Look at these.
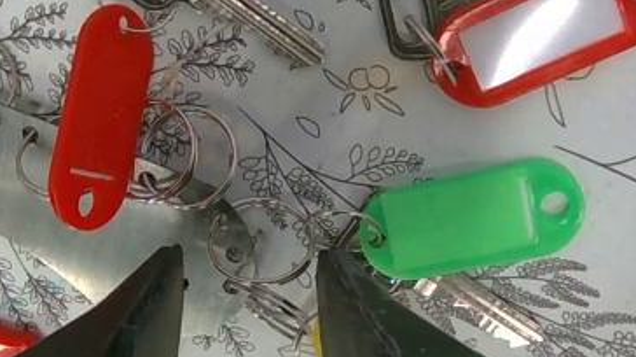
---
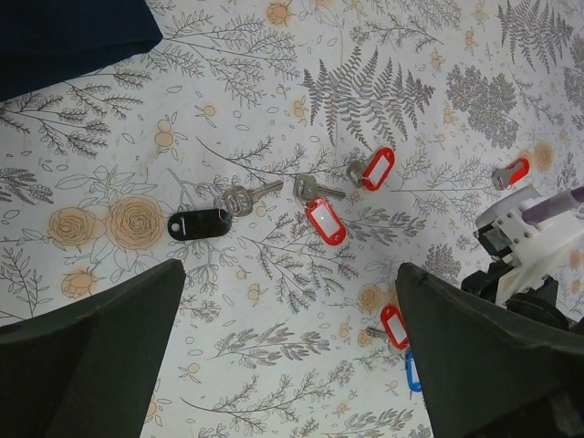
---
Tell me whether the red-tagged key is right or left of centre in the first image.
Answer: Left.
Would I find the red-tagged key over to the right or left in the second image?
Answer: Right.
